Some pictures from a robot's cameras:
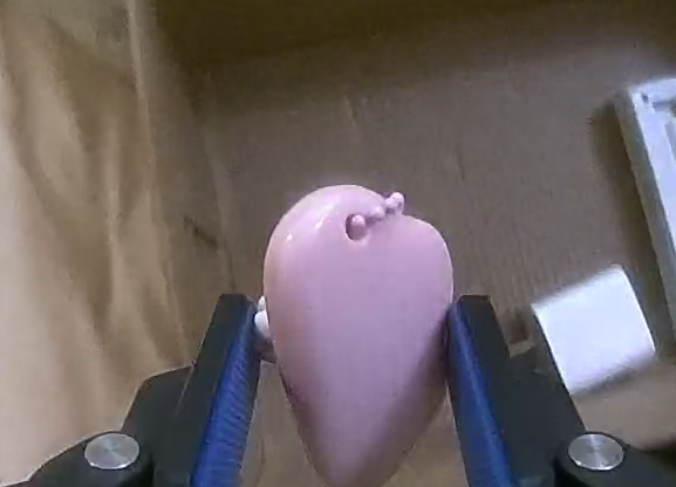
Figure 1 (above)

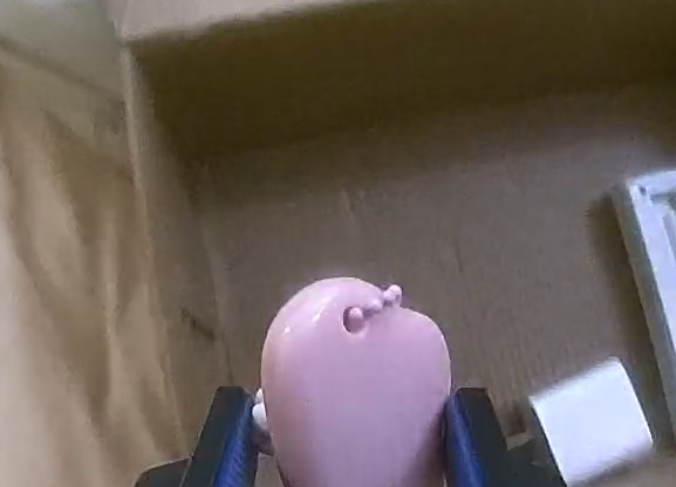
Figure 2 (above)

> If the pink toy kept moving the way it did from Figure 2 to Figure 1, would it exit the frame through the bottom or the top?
The top
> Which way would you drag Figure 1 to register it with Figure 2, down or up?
Down
